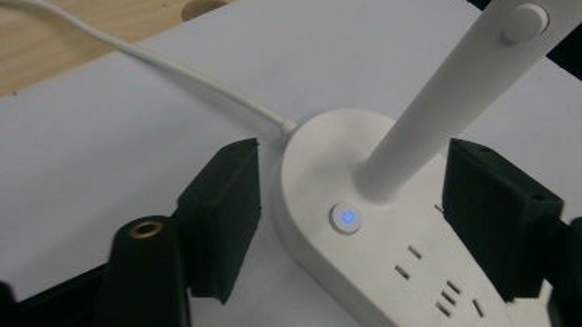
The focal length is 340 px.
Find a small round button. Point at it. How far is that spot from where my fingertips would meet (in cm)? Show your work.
Where the fingertips would meet: pixel (351, 163), depth: about 11.4 cm
Small round button: pixel (343, 214), depth: about 16.2 cm
Forward = object depth - fingertip depth = 16.2 - 11.4 = 4.8 cm
Right of the fingertips: about 0.0 cm
Down from the fingertips: about 2.8 cm
Total distance = sqrt(forward^2 + right^2 + down^2) = sqrt(4.8^2 + 0.0^2 + 2.8^2) = 5.6 cm
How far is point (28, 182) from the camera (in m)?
0.162
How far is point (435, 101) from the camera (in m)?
0.118
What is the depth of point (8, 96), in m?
0.182
